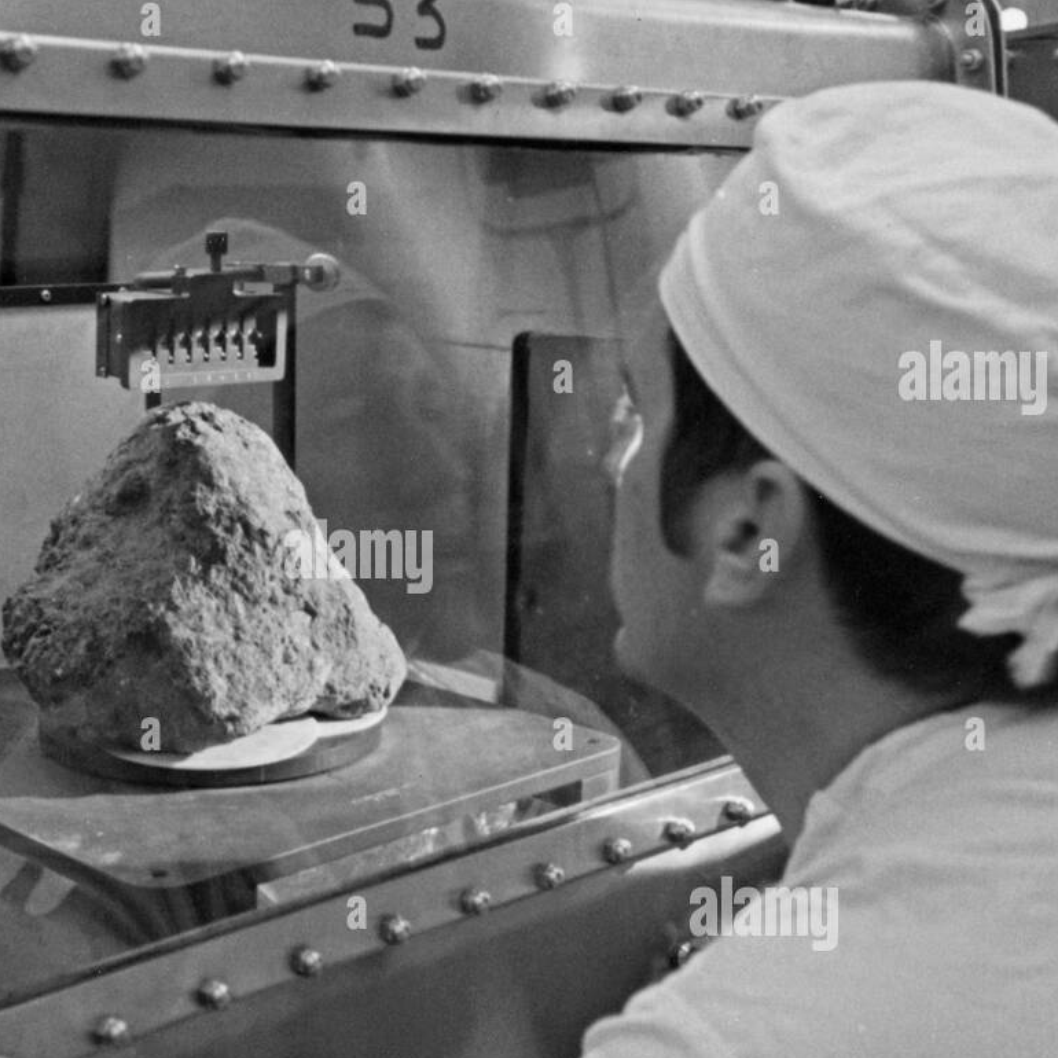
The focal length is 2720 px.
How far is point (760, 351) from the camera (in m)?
1.18
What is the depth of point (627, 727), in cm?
172.0
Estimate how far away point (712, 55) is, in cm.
159.9
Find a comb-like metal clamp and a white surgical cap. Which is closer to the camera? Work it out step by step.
Comb-like metal clamp: pixel (204, 322), depth ≈ 159.0 cm
White surgical cap: pixel (943, 296), depth ≈ 112.8 cm
Compare the depths: 112.8 < 159.0
Closer to the camera: white surgical cap
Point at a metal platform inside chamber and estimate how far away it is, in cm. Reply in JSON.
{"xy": [138, 840], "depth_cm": 149.0}
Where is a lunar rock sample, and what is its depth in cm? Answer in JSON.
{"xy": [195, 598], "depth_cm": 162.9}
